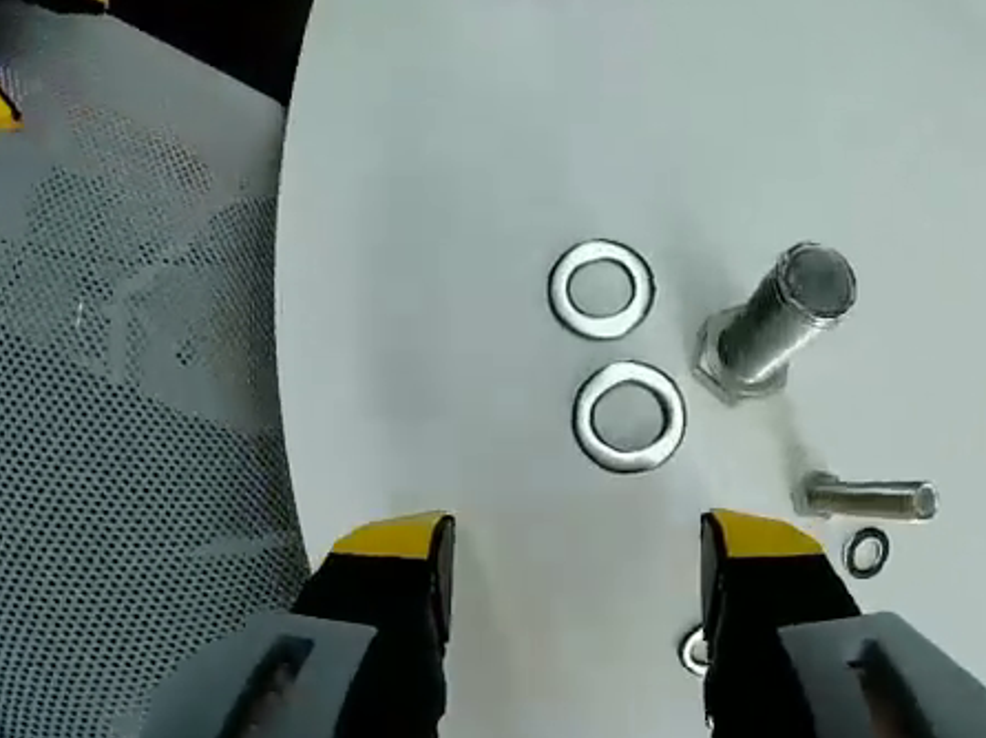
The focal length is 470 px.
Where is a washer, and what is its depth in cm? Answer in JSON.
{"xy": [589, 325], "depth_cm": 15.7}
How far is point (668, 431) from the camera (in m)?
0.14
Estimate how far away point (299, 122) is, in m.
0.22
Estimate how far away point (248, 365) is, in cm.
18.5
